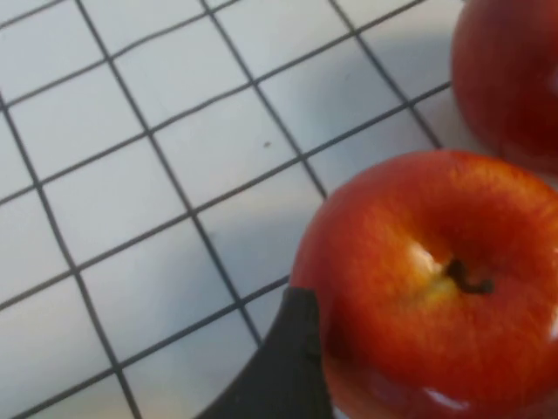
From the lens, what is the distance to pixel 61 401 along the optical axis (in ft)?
0.606

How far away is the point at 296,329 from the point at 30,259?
0.147m

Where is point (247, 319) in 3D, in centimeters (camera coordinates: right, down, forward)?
(-1.0, 3.7, 18.8)

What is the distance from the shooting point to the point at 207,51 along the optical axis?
22.0 cm

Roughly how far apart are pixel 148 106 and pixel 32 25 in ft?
0.226

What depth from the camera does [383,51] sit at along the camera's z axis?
0.693 ft

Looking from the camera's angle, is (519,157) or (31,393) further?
(31,393)

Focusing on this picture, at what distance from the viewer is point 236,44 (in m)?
0.219

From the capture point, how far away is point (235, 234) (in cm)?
19.8

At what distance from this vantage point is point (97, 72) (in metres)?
0.224

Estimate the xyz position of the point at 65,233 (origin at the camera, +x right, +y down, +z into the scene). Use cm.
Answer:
(-8.1, 0.7, 20.5)

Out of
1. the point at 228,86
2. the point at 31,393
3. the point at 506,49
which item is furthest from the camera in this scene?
the point at 228,86

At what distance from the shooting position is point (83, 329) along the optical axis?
0.630ft

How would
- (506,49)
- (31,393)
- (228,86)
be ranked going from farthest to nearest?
(228,86) > (31,393) > (506,49)

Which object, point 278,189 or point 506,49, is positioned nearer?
point 506,49

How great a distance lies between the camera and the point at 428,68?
20.7 cm

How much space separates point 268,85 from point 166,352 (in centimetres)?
11.0

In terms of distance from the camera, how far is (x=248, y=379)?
0.077m

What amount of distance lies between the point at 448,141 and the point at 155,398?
0.460 ft

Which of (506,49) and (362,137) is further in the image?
(362,137)

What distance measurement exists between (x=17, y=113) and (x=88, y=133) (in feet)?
0.111

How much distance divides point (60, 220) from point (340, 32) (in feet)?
0.441

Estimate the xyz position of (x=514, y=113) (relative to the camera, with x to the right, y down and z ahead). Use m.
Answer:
(0.068, -0.029, 0.151)
